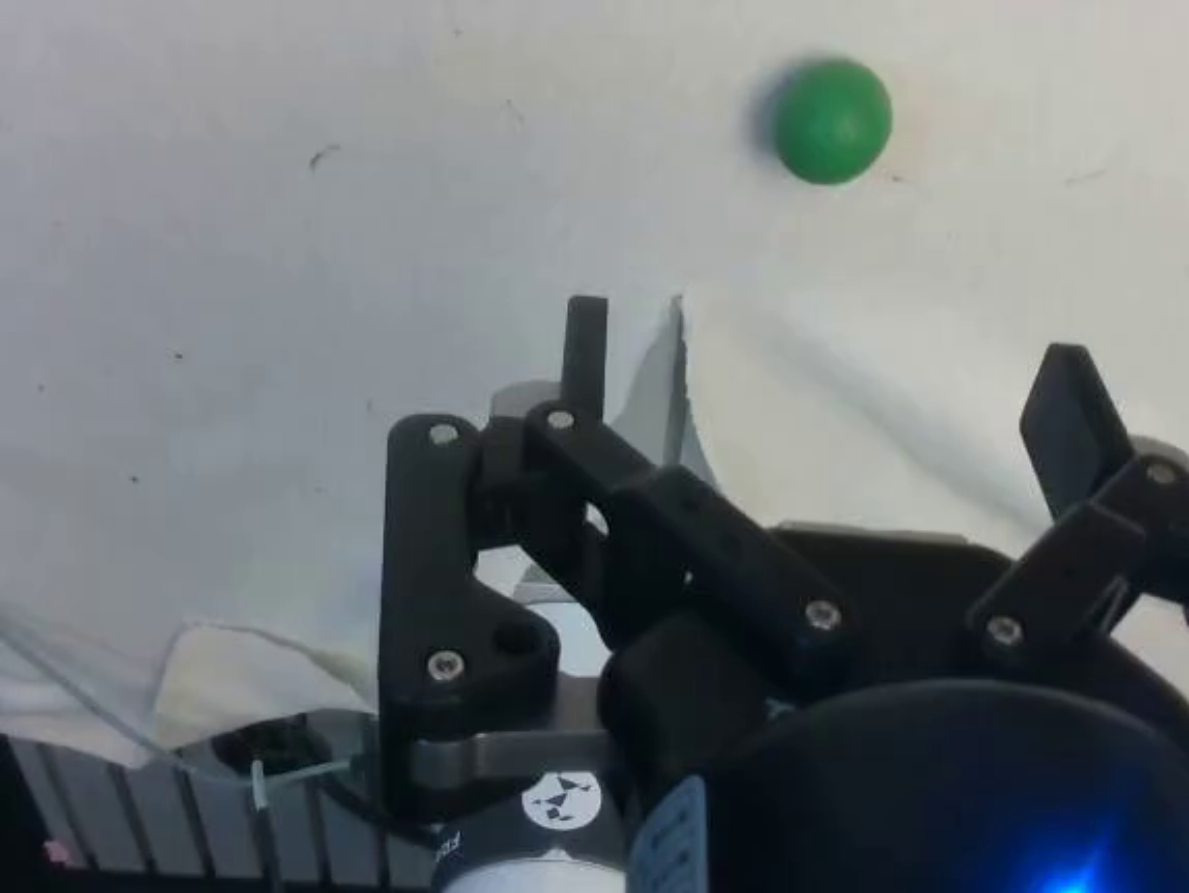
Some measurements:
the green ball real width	1.6 in.
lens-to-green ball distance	17.3 in.
